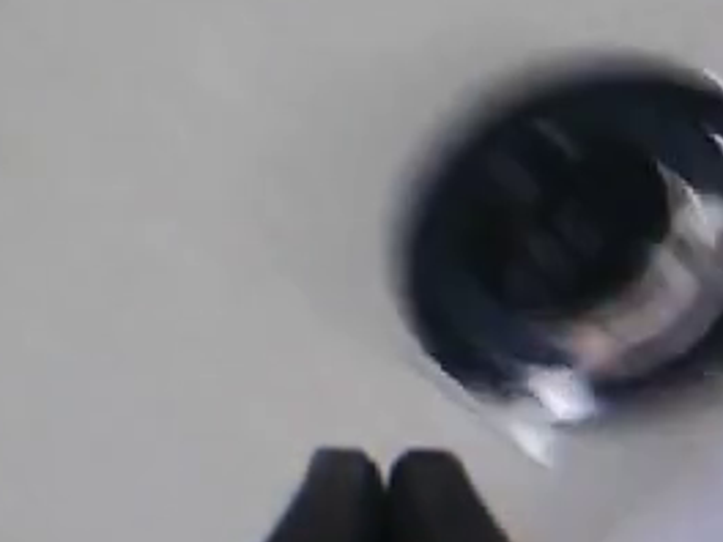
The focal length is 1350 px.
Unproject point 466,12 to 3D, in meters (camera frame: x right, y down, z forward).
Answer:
(0.020, -0.049, 0.253)

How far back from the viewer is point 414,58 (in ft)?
0.839

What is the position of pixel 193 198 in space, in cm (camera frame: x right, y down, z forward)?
(-3.4, -1.5, 26.9)

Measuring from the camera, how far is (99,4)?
0.284m

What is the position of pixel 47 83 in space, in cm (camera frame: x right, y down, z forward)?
(-6.7, -4.0, 28.5)

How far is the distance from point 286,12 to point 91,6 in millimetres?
46

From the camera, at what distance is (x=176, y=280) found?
267 mm

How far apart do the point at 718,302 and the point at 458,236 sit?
0.048 m

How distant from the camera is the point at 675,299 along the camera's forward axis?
8.82 inches

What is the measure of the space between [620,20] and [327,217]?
6.5 centimetres

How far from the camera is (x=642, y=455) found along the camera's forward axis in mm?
230

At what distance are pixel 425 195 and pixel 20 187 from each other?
91mm

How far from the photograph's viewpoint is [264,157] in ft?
0.867

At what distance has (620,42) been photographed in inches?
9.50

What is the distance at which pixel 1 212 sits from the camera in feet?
0.935

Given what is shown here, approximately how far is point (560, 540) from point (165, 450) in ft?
0.258

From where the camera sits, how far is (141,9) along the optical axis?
0.280m

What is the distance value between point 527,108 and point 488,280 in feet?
0.104
